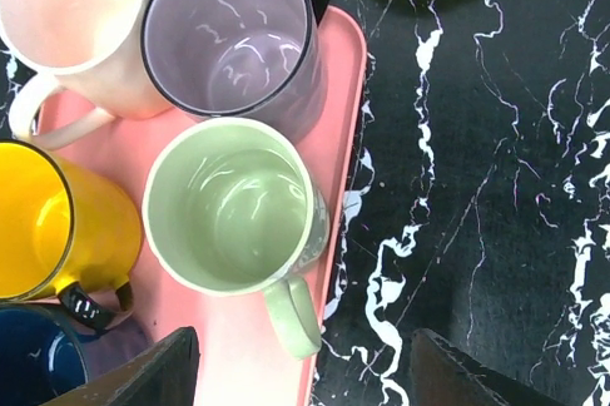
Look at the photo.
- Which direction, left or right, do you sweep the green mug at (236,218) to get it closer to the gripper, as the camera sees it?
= right
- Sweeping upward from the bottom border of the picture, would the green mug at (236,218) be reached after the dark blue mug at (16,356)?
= yes
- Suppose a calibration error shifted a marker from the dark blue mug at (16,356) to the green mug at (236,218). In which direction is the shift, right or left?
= right
